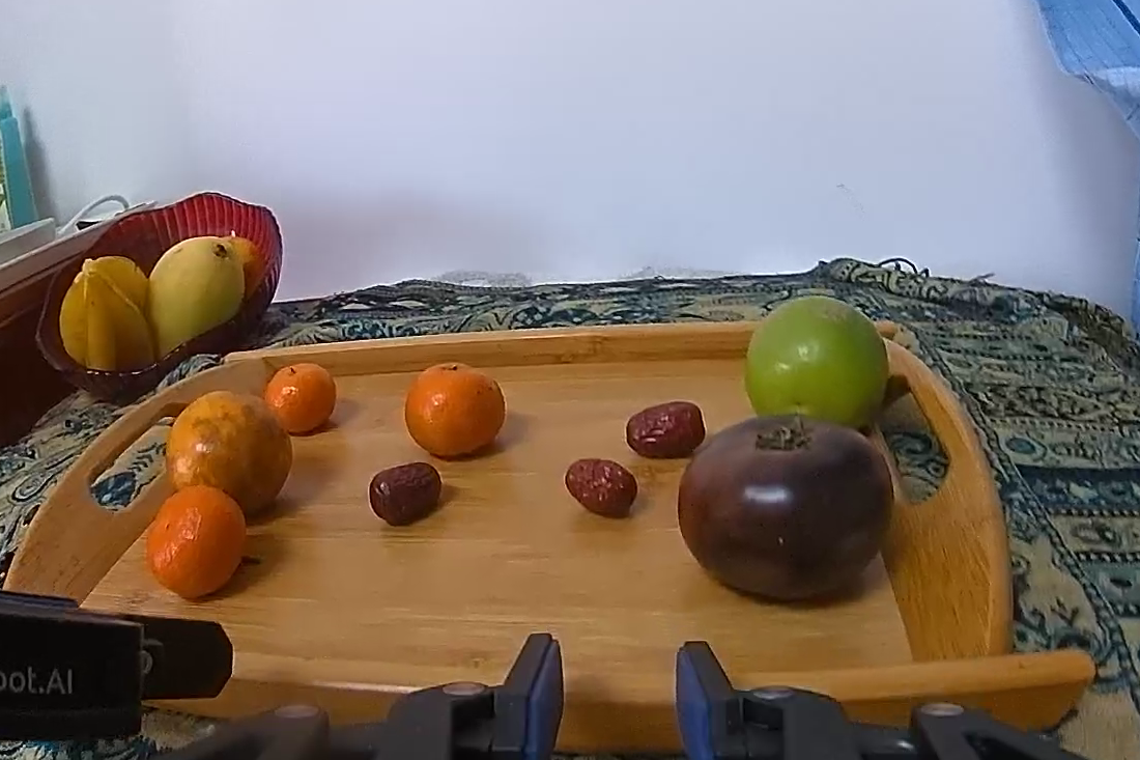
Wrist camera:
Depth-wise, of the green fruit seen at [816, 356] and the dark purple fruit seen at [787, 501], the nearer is the dark purple fruit.
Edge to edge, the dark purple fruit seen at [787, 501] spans 6.2cm.
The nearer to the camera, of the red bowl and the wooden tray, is the wooden tray.
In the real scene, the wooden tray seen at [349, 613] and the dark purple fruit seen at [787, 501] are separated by 14.2cm, point to point.
